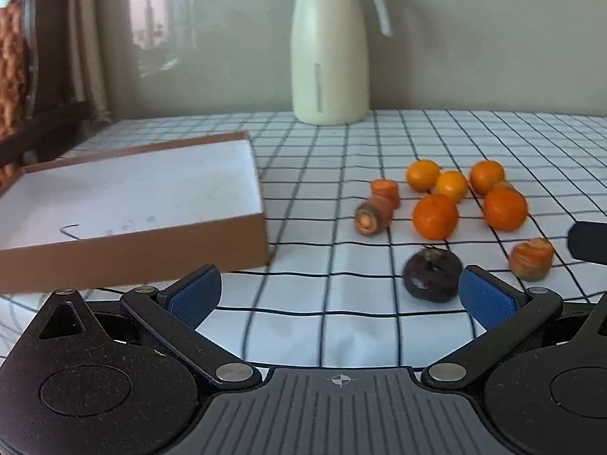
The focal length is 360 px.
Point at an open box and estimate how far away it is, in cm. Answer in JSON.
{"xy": [113, 194], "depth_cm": 37.2}
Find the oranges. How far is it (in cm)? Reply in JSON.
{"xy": [436, 216], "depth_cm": 27.9}
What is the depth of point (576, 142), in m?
0.504
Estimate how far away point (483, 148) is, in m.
0.486
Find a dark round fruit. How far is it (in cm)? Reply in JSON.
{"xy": [431, 275], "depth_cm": 22.0}
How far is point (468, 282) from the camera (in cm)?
12.7
